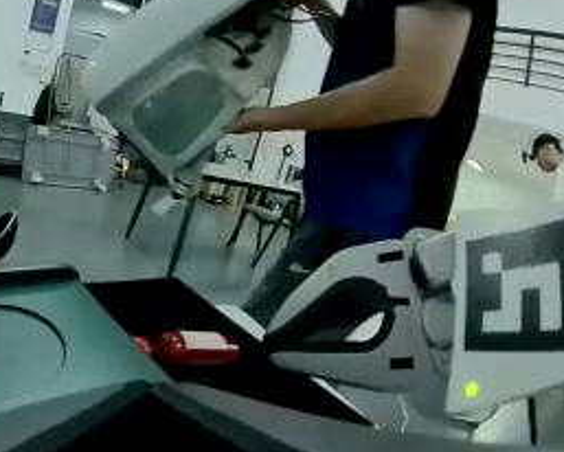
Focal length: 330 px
Could you estimate how far pixel x=159, y=270 is from the camera? Use cm. A rough figure will do. Answer: Around 221cm
Which is the more faraway one, pixel x=102, y=231 or pixel x=66, y=249? Answer: Pixel x=102, y=231
Is pixel x=167, y=134 more than 24cm from where the picture was taken? Answer: Yes
Range to pixel x=139, y=238? Use cm. A rough figure will do. Answer: Around 264cm
Give an estimate of the distance between pixel x=29, y=154 and pixel x=152, y=216. Use cm. A rough figure will do. Answer: Around 158cm
What distance separates pixel x=152, y=216 from the camera? Use cm. A rough figure will do. Answer: Around 334cm
Compute the norm of the vector from pixel x=167, y=134 to pixel x=102, y=231. Use cm. A rough figure will do. Answer: Around 233cm
